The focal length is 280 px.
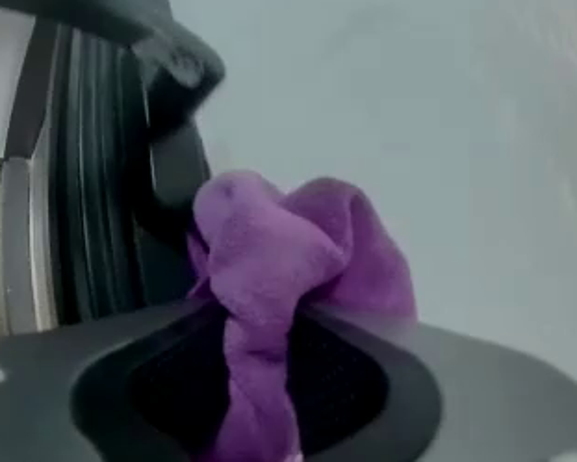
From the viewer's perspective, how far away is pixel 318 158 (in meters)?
0.147

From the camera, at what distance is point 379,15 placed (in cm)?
11.8

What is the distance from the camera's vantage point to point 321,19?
13.4cm

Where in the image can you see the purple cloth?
[299,249]

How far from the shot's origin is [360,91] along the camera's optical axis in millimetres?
131

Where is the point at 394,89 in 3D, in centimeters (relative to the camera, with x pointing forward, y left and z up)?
(12.3, -5.4, 6.7)

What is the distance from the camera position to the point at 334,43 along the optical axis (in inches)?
5.24

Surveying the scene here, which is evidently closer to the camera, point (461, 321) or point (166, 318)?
point (166, 318)

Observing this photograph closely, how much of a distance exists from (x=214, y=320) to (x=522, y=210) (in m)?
0.145

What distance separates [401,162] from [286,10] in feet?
0.405

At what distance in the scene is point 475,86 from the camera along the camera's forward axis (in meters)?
0.104

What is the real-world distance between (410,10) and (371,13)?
2.2 centimetres

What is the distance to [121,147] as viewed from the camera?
128 millimetres

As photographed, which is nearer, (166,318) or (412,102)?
(166,318)

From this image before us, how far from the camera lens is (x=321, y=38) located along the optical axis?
13.6cm

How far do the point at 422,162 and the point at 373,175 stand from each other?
2.5 cm

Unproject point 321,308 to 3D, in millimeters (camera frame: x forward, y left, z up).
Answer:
(97, -11, -26)

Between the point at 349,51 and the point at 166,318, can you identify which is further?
the point at 349,51
